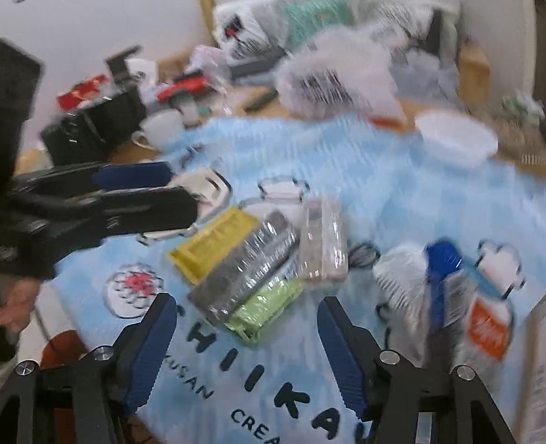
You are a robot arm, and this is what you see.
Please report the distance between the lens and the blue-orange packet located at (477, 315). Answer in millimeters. 158 mm
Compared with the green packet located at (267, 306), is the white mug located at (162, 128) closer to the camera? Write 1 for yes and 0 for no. 0
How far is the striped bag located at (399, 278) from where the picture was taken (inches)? 7.2 in
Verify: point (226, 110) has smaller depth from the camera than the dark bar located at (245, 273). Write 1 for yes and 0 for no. 0
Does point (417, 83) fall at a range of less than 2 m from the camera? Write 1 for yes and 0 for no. 1
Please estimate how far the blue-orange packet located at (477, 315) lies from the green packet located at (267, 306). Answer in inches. 6.6 in
